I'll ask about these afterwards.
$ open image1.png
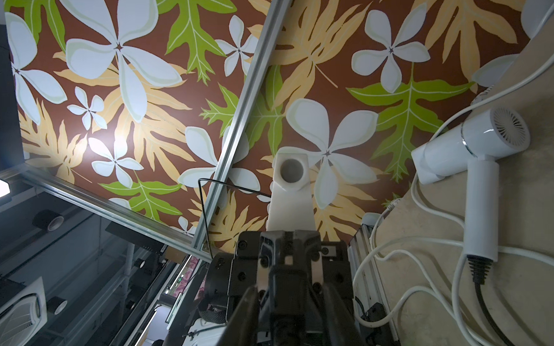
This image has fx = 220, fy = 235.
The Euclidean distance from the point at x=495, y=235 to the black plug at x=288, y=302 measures 0.308 m.
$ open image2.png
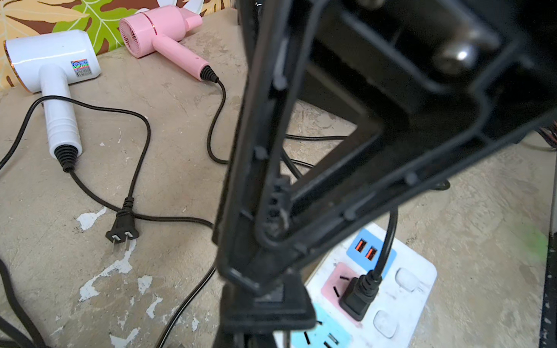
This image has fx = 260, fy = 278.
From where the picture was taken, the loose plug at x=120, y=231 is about 0.235 m away.
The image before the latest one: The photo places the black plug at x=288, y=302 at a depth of 0.094 m.
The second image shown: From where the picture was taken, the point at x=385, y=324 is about 0.212 m away.
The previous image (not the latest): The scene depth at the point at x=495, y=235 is 0.251 m.
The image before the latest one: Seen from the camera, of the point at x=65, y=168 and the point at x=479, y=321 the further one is the point at x=65, y=168.
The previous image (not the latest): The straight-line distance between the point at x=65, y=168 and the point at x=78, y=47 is 0.326 m.
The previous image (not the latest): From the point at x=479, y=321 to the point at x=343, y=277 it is 0.220 m.
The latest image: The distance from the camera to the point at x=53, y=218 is 0.250 m.
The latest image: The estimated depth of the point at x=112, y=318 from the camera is 0.207 m.
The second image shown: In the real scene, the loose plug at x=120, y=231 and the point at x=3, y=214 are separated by 0.144 m, point to point.
